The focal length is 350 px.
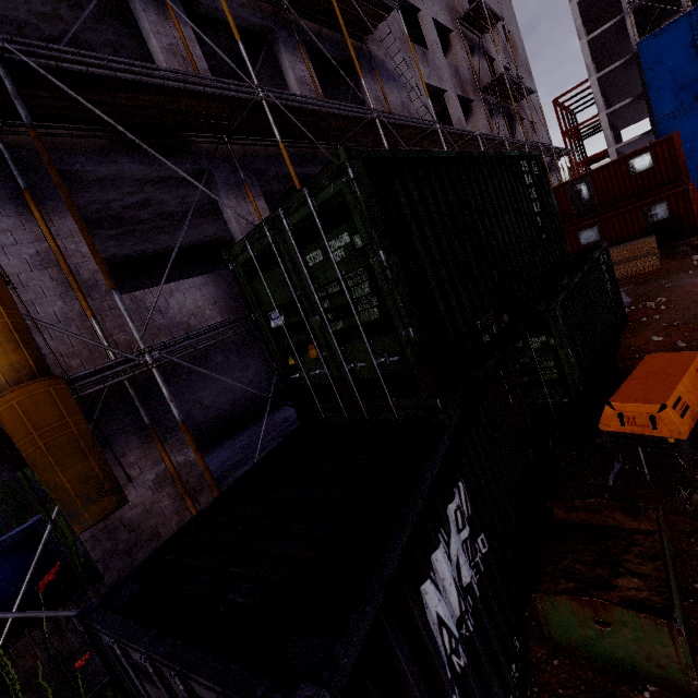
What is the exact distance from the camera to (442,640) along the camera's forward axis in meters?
2.34

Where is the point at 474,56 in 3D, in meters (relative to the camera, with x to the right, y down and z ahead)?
(8.26, -19.21, 22.89)

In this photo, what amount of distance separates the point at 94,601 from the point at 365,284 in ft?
11.4

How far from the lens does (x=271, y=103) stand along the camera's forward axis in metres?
7.38

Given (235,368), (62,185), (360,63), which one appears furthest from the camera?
(235,368)

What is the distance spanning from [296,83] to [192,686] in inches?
499

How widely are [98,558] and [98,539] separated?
0.28 metres

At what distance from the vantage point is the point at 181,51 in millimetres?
7730

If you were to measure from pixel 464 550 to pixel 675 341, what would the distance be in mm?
9336

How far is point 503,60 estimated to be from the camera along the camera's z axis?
27.5m

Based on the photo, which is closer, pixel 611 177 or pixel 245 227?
pixel 245 227

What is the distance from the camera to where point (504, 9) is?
3095 cm

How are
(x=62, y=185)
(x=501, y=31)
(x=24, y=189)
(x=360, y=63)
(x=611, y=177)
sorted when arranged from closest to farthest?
(x=62, y=185), (x=24, y=189), (x=360, y=63), (x=611, y=177), (x=501, y=31)

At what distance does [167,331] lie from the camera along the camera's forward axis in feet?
21.4

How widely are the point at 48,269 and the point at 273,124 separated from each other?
4746 mm

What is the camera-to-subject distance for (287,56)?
10.1 meters

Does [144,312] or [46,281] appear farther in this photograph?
[144,312]

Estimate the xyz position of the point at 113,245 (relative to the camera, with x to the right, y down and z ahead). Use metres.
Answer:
(-7.44, -3.26, 11.05)

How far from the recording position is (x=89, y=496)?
8.57ft

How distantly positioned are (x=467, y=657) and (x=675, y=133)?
84.6 feet

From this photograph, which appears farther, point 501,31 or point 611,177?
point 501,31

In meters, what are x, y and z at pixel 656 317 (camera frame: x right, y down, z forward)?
(8.82, -0.89, 10.03)

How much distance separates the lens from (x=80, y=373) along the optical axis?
4.09 meters
